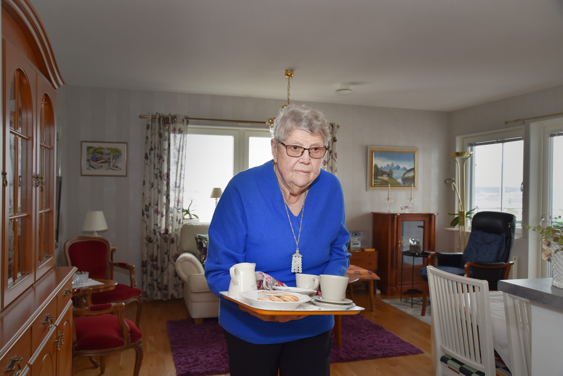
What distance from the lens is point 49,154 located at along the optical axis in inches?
83.3

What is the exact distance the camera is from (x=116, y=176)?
487 centimetres

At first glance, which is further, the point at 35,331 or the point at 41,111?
the point at 41,111

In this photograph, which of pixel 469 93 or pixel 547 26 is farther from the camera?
pixel 469 93

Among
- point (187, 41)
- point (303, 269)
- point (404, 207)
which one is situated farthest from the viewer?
point (404, 207)

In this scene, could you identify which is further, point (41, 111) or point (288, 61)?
point (288, 61)

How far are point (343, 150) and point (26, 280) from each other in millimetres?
4574

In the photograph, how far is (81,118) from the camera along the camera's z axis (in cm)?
474

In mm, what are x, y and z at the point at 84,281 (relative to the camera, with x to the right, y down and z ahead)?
(-1542, 734, 3162)

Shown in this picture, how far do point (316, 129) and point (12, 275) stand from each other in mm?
1240

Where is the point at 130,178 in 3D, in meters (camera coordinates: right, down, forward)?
(-1.85, -0.12, 4.91)

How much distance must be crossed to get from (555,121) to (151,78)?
14.9ft

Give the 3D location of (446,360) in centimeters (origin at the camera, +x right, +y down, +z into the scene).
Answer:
(83, 87, 203)

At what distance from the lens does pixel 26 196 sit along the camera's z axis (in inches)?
66.4

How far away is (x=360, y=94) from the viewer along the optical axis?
5082 millimetres

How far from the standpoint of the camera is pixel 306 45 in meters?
3.35

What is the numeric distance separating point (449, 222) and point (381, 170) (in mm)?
1436

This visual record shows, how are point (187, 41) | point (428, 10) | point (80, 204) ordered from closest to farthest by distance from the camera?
point (428, 10)
point (187, 41)
point (80, 204)

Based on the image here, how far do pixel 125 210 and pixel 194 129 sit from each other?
4.33ft

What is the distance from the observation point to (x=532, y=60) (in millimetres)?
3672

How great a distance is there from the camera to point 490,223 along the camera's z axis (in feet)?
14.7

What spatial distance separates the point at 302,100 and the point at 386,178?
5.47 feet

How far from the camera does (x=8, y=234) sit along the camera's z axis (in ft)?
4.75
